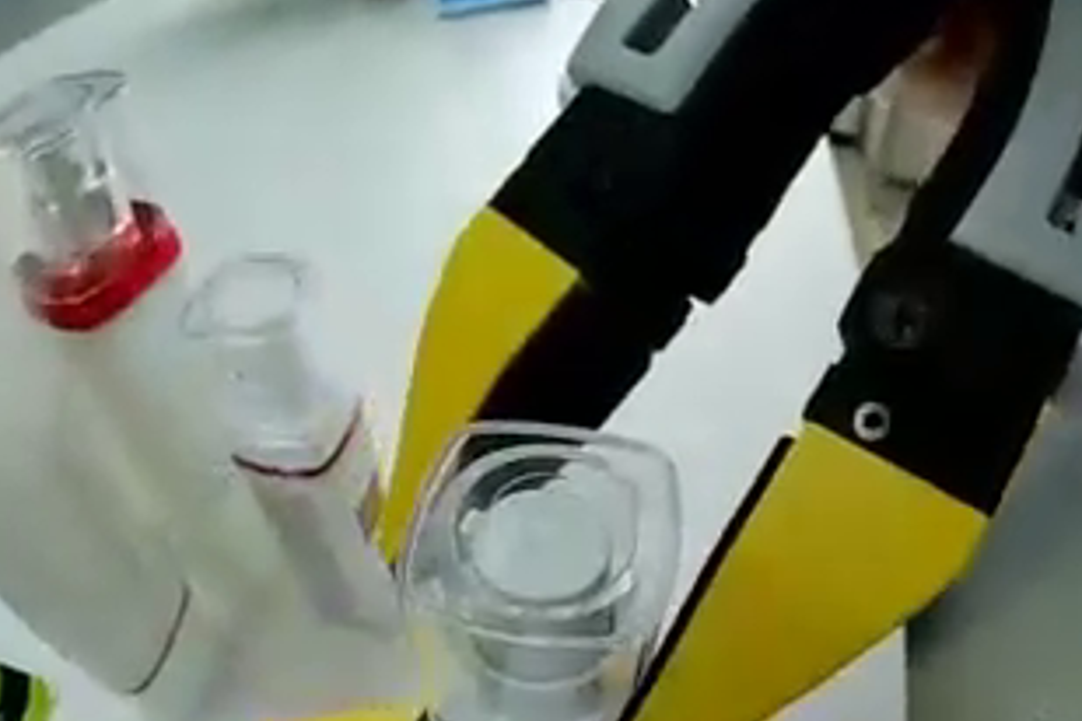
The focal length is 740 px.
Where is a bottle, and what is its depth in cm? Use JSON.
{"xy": [306, 446], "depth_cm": 15.7}
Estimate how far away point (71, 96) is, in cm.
13.5
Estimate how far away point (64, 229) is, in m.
0.139
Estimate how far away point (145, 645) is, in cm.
16.9
